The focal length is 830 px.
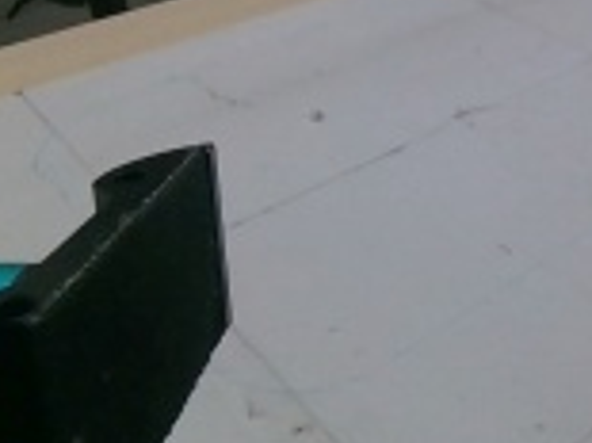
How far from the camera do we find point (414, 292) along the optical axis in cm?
24.3

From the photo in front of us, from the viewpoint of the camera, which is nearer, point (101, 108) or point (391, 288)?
point (391, 288)

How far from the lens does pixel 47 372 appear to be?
0.072 m

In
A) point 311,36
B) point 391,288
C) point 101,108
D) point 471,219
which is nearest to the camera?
point 391,288

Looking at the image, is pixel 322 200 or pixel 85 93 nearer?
pixel 322 200

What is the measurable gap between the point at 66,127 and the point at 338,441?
182 mm

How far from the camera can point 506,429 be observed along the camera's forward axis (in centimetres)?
20.2

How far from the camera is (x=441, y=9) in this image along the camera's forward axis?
39.2 cm

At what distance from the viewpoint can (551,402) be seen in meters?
0.206

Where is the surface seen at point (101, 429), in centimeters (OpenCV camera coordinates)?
(-1.7, 1.8, 8.0)

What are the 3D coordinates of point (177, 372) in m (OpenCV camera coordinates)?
(-0.012, 0.016, 0.097)

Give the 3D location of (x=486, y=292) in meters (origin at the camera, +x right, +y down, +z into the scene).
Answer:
(0.056, 0.021, 0.239)

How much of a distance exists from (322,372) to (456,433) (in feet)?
0.130

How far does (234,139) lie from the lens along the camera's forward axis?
1.040ft

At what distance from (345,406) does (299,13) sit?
0.781 ft

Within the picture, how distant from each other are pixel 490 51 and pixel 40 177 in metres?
0.187

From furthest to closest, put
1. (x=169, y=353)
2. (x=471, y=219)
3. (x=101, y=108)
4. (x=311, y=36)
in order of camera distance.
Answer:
1. (x=311, y=36)
2. (x=101, y=108)
3. (x=471, y=219)
4. (x=169, y=353)

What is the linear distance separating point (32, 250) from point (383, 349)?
11.8 centimetres

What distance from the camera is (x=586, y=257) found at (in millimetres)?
245

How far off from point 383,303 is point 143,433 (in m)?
0.158

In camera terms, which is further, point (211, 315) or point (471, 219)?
point (471, 219)

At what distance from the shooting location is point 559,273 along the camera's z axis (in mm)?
241

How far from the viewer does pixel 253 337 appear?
0.778ft
